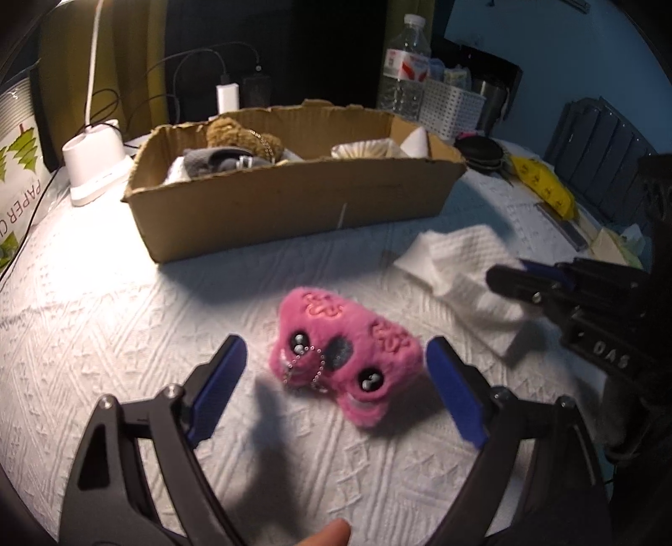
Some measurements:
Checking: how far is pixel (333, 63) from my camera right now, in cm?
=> 62.5 cm
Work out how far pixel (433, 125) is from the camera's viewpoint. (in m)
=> 0.419 m
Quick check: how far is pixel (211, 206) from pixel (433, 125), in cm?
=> 46.1 cm
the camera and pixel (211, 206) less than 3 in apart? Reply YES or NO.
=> NO
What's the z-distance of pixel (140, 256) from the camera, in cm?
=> 16.0 cm
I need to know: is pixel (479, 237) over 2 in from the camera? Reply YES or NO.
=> YES
